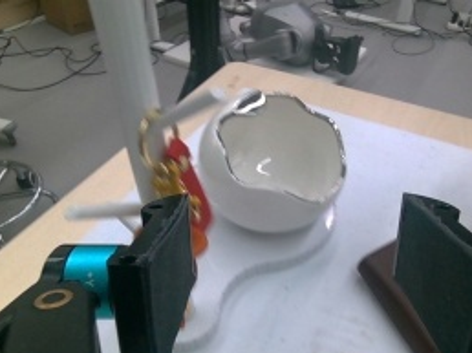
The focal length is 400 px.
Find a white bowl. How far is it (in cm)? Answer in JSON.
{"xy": [271, 160], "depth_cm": 40.0}
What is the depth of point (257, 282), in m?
0.35
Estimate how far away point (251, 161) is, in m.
0.40
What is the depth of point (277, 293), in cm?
34.5
